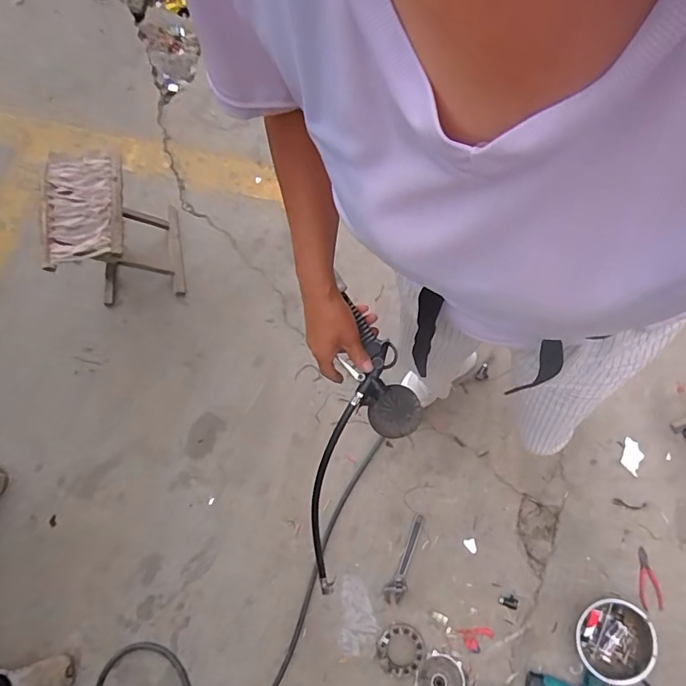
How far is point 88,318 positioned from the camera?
1.63 meters

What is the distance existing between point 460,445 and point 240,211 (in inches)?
41.09

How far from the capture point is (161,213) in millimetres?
1693

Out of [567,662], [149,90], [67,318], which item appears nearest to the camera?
[567,662]

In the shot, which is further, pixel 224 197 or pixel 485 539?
pixel 224 197

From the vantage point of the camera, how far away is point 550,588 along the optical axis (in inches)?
45.15

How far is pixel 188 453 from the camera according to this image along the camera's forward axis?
141.3 centimetres

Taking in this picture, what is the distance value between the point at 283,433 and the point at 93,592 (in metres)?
0.64

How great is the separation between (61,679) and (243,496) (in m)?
0.59

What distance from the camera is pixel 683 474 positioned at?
1162 millimetres

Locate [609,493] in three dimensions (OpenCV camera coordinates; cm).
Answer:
(72.0, 41.1, 118.9)

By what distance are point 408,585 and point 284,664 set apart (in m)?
0.36

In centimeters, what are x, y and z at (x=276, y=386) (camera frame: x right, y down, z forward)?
(-18.6, 14.2, 144.7)

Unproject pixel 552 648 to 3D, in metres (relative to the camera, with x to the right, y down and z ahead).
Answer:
(0.530, 0.777, 1.092)

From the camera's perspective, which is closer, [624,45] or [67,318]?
[624,45]

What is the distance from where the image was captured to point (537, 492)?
48.58 inches

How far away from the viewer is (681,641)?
3.453 ft

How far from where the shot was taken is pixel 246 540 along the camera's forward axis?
1308 mm

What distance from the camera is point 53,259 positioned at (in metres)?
1.36

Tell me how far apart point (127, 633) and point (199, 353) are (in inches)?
30.61

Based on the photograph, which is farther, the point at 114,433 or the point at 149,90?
the point at 149,90

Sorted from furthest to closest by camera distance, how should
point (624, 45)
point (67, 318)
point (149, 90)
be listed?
point (149, 90) > point (67, 318) > point (624, 45)

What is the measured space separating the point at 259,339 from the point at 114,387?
1.449 feet
